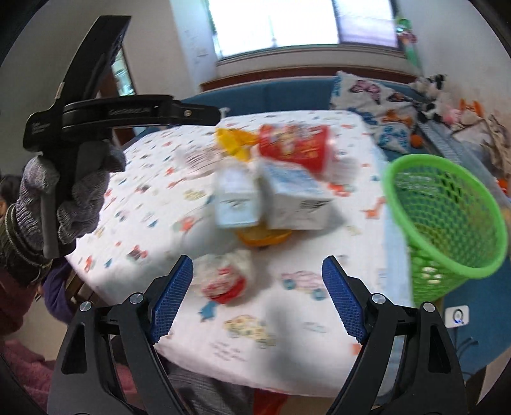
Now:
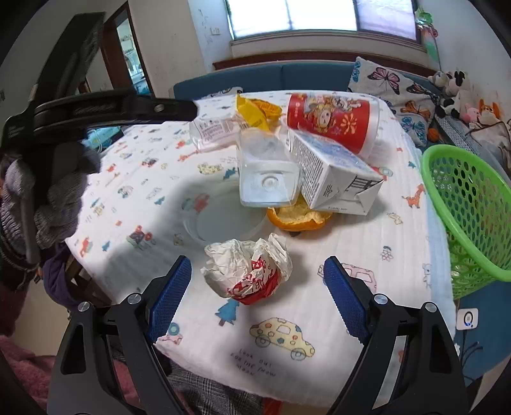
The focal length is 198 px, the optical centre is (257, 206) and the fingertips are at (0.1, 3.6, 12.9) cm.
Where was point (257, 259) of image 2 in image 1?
[224, 267]
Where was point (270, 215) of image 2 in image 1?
[239, 233]
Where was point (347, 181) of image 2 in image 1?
[297, 204]
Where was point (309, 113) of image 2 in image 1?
[275, 143]
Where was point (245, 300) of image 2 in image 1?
[219, 299]
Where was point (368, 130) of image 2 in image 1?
[328, 153]
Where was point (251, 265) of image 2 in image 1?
[219, 272]
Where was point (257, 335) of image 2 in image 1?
[230, 328]
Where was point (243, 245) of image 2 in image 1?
[215, 257]
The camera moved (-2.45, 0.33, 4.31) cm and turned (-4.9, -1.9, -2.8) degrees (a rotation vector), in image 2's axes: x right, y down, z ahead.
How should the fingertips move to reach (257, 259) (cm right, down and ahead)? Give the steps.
Match in image 1: (224, 267)
Lens distortion: too large to triangulate
Estimated depth ≈ 12.0 cm
Right of the camera = (x - centre x) × depth / focal length = (257 - 257) × 12.0 / 198 = 0.0 cm
Down from the camera = (y - centre y) × depth / focal length = (259 - 206) × 12.0 / 198 = 3.2 cm
Offset = (right, down, depth) - fingertips = (0.0, 3.2, 12.0) - (0.1, 3.6, 12.9) = (-0.1, -0.4, -0.9) cm
Would the fingertips close on that exact spot? yes
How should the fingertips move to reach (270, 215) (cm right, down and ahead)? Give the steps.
Match in image 1: (239, 233)
Lens distortion: small
Without the rotation = (239, 233) rotated by (4.9, 1.9, 2.8) degrees = (245, 215)
Parallax in x = 245 - 270 = -25 px
Pixels from centre = 245 - 257 = -12 px
Depth = (focal length × move right - pixels from centre × move ahead) / parallax = (198 × (-2.45) - (-12) × 4.31) / (-25) = (-485.1 - (-51.72)) / (-25) = -433.38 / (-25) = 17.3 cm
Right of the camera = (x - centre x) × depth / focal length = (270 - 257) × 17.3 / 198 = 1.1 cm
Down from the camera = (y - centre y) × depth / focal length = (215 - 206) × 17.3 / 198 = 0.8 cm
Offset = (right, down, depth) - fingertips = (1.1, 0.8, 17.3) - (0.1, 3.6, 12.9) = (1.0, -2.8, 4.4) cm
Would the fingertips close on that exact spot? no
